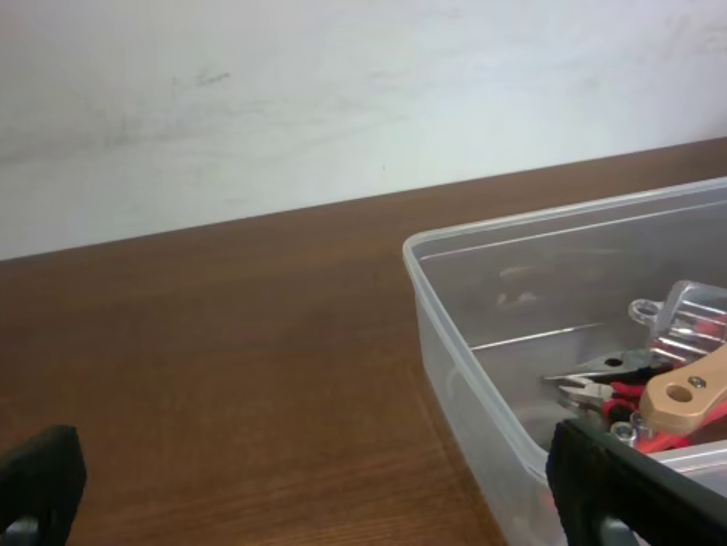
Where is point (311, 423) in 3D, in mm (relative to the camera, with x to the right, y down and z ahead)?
(-35, 99, 322)

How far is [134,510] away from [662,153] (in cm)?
70.9

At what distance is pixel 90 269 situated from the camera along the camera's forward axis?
535 millimetres

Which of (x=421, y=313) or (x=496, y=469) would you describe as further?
(x=421, y=313)

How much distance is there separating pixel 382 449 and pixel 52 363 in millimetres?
294

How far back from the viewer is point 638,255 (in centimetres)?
35.6

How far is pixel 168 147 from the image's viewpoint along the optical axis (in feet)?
1.819

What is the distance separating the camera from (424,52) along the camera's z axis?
0.566 m

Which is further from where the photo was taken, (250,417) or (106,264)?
(106,264)

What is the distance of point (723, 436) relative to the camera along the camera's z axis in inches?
11.54

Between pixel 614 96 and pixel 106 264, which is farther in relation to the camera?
pixel 614 96

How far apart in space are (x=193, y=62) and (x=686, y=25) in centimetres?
57.8

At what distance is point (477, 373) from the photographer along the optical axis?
0.222 metres

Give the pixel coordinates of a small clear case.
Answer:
[697,317]

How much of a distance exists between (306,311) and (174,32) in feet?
1.095

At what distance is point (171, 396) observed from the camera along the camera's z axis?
1.157 ft

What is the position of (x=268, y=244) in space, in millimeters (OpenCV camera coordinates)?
(-107, -31, 543)

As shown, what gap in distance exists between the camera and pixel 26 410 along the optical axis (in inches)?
13.78
